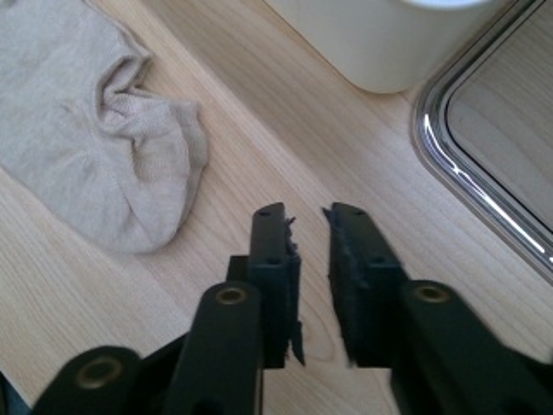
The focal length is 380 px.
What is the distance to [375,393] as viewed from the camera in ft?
0.546

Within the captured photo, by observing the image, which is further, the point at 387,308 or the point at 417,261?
the point at 417,261

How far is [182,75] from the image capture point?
7.33 inches

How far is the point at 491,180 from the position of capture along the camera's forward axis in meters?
0.173

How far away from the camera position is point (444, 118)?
6.88 inches

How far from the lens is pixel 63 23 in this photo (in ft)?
0.630

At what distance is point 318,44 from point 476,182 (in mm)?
96

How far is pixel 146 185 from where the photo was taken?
0.181 m

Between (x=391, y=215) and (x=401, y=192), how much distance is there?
1.2 cm

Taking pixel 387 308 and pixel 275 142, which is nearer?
pixel 387 308

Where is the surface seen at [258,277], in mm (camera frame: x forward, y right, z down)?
(74, -4, 14)

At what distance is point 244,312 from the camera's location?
6.6 cm

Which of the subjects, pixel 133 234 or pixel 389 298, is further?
pixel 133 234

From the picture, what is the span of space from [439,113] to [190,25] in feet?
0.425

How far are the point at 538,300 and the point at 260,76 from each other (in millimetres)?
166

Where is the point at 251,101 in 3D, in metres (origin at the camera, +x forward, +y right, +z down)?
(0.183, -0.012, -0.052)

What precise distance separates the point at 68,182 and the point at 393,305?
16.8 cm

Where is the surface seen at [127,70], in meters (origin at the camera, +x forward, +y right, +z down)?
(0.188, -0.075, -0.069)

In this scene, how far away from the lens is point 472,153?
0.175 meters

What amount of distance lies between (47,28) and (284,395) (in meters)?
0.215

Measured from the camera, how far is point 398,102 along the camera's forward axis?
18.0 centimetres
